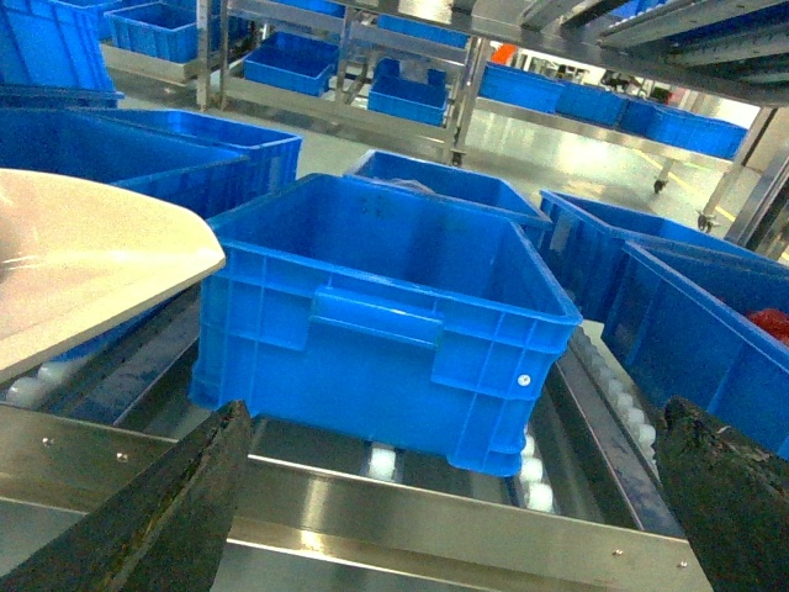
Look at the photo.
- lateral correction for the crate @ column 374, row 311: Left.
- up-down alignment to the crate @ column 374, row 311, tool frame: 11.9 cm down.
